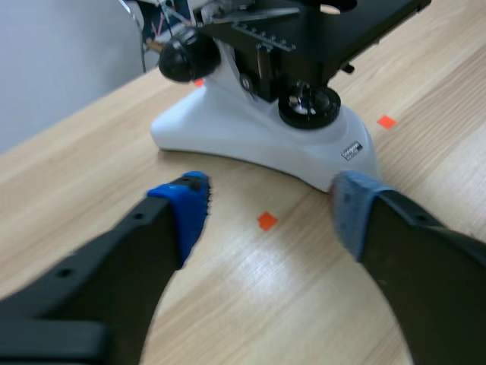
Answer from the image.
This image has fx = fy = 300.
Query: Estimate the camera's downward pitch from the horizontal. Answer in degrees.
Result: Approx. 52 degrees
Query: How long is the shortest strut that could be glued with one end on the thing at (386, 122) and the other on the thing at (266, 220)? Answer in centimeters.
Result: Approx. 19.6 centimetres
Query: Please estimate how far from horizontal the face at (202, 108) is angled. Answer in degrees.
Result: Approx. 14 degrees
